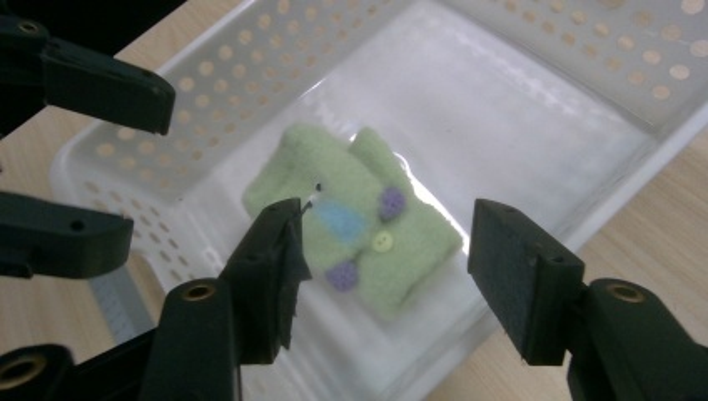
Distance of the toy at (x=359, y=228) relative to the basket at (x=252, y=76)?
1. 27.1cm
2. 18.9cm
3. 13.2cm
3
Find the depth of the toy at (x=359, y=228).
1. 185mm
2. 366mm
1
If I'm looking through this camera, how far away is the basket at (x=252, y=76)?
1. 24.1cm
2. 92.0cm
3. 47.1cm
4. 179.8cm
1
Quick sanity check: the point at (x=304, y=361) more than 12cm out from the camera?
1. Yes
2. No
1
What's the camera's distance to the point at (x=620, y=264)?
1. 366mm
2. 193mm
2
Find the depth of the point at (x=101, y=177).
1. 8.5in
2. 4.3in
1
